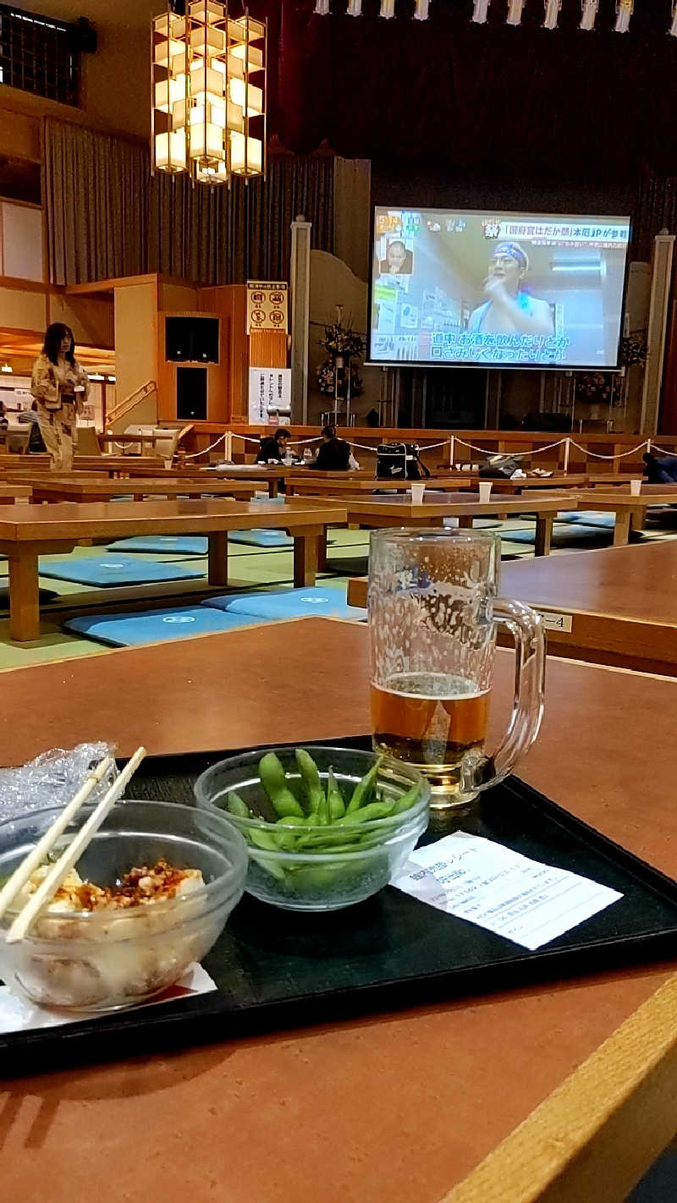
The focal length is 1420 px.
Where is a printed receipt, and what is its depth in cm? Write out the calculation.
Pixel: (502, 889)
Opposite edges: (405, 865), (614, 901)
Apparent size = sqrt((614 - 405)^2 + (901 - 865)^2) = 212 px
Physical size ≈ 11.1 cm
Distance = focal length * physical size / apparent size = 1420 * 11.1 / 212 = 74.3 cm
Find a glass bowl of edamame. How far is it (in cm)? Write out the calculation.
Pixel: (317, 821)
Opposite edges: (197, 804), (421, 832)
Apparent size = sqrt((421 - 197)^2 + (832 - 804)^2) = 226 px
Physical size ≈ 11.7 cm
Distance = focal length * physical size / apparent size = 1420 * 11.7 / 226 = 73.5 cm
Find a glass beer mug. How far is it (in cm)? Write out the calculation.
Pixel: (448, 659)
Opposite edges: (428, 530), (469, 801)
Apparent size = sqrt((469 - 428)^2 + (801 - 530)^2) = 274 px
Physical size ≈ 15.8 cm
Distance = focal length * physical size / apparent size = 1420 * 15.8 / 274 = 81.9 cm
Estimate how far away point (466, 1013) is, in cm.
69.4
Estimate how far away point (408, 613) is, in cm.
82.8
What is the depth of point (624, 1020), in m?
0.688
